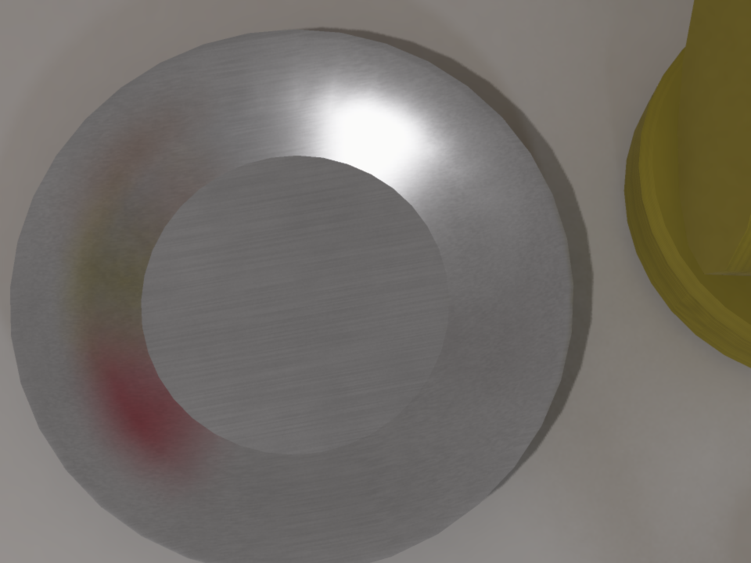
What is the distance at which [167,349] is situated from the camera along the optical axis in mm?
465

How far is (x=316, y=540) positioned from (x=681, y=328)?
157 mm

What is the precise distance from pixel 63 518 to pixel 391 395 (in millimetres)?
125

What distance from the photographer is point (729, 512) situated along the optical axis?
0.455 meters

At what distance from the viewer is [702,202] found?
41.2cm

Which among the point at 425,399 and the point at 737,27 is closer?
the point at 737,27

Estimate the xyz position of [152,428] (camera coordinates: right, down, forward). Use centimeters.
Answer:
(-7.9, 5.2, 45.2)

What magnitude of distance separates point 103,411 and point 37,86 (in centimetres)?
13.6

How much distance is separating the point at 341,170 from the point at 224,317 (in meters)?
0.072

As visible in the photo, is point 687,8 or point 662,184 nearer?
point 662,184

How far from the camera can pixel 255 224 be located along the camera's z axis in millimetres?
477

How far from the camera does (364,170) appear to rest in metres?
0.483

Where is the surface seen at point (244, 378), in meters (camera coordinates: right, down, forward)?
(-0.048, 0.035, 0.462)

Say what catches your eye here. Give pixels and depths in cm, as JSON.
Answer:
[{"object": "plate", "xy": [291, 300], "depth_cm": 47.0}]

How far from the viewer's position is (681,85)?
1.470 feet

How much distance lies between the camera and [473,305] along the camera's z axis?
1.529ft

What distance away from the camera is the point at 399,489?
1.451 ft

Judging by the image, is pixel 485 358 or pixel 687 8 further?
pixel 687 8
